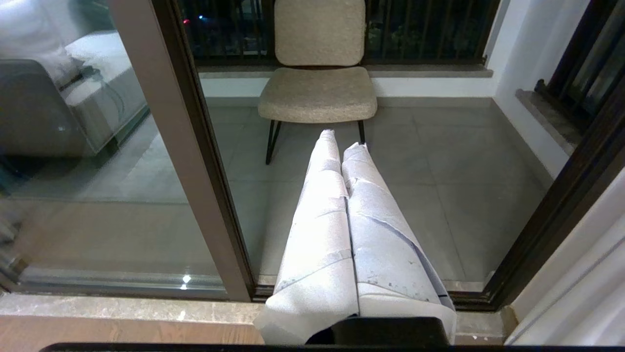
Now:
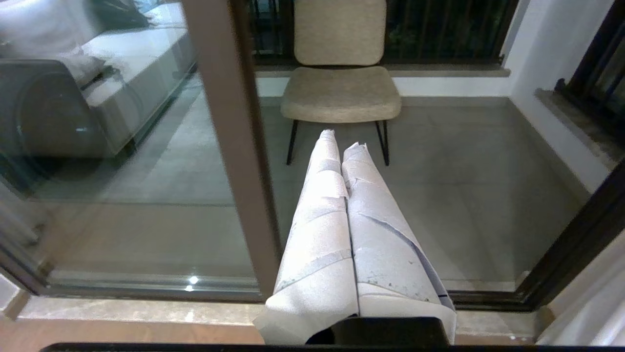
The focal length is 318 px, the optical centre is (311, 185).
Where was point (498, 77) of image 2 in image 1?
[481, 78]
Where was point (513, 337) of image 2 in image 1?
[476, 337]
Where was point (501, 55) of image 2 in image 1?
[484, 56]
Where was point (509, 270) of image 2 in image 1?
[477, 270]
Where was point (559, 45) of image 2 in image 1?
[538, 45]
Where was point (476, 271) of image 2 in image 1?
[446, 271]
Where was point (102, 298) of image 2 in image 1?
[72, 296]
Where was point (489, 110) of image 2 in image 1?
[471, 111]
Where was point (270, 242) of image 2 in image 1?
[227, 240]
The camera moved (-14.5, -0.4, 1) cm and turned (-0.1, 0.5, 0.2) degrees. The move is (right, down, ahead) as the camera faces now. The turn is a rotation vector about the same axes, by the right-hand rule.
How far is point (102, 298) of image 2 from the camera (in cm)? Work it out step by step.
Match in image 1: (72, 296)
Lens distortion: small
With the camera's turn undone = (72, 296) rotated by (0.1, -0.5, -0.2) degrees = (68, 297)
Parallax in x = 68 − 102 = -34 px
Pixels from centre = 68 − 311 = -243 px
Depth = (focal length × move right − pixels from centre × move ahead) ÷ parallax = (318 × (-14.5) − (-243) × 1) ÷ (-34) = (-4611 − (-243)) ÷ (-34) = -4368 ÷ (-34) = 128.5 cm
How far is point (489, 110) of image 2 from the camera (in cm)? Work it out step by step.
Match in image 1: (471, 111)
Lens distortion: small
With the camera's turn undone = (471, 111) rotated by (0.1, -0.5, -0.2) degrees = (467, 110)
Parallax in x = 467 − 489 = -22 px
Pixels from centre = 467 − 311 = 156 px
Depth = (focal length × move right − pixels from centre × move ahead) ÷ parallax = (318 × (-14.5) − 156 × 1) ÷ (-22) = (-4611 − 156) ÷ (-22) = -4767 ÷ (-22) = 216.7 cm
